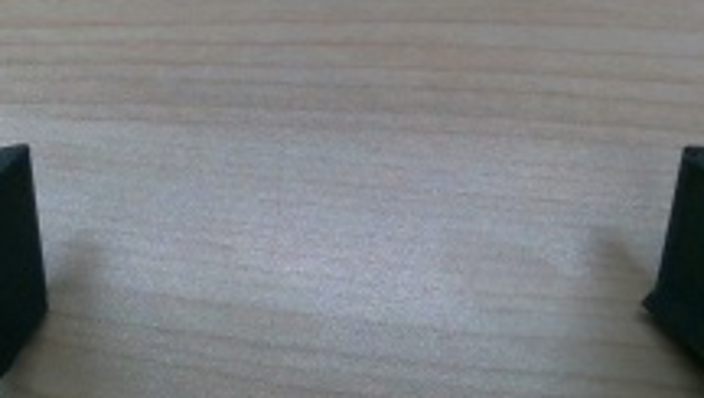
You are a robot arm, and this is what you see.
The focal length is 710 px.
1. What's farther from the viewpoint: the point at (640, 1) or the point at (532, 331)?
the point at (640, 1)
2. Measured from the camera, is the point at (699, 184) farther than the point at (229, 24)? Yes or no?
no
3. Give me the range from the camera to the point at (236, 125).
approximately 0.111 m
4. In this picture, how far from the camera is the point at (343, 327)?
approximately 0.100 m
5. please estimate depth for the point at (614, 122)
approximately 0.116 m
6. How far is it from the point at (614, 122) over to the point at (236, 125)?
approximately 0.060 m
